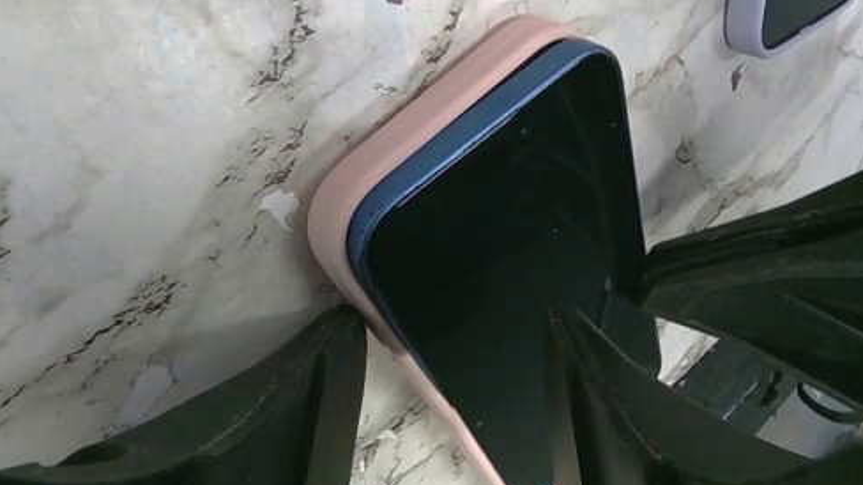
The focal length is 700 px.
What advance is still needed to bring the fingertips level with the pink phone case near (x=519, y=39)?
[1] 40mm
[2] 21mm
[1]
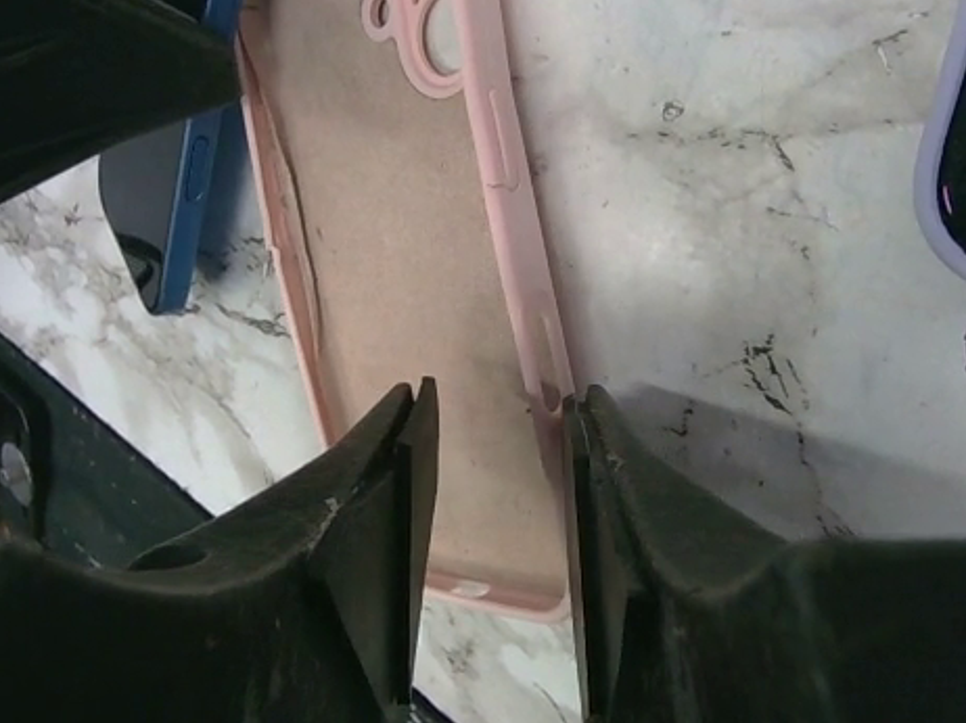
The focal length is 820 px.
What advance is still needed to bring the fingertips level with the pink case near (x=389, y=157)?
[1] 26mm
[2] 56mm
[2]
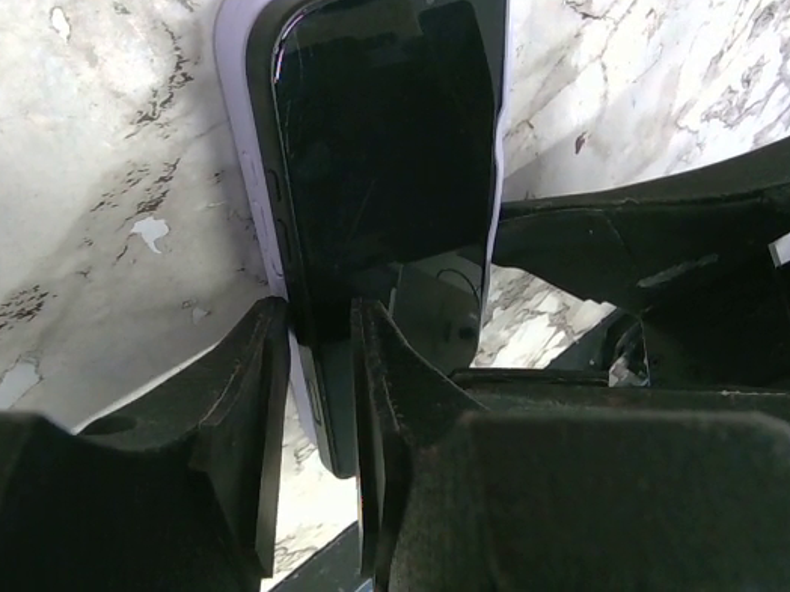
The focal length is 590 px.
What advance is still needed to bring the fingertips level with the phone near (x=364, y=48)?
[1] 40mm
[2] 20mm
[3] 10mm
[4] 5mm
[2]
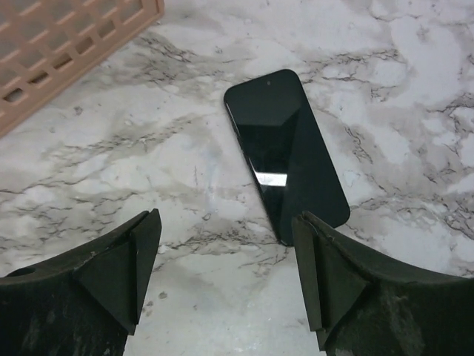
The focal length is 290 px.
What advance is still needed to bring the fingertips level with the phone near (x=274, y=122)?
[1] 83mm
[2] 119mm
[2]
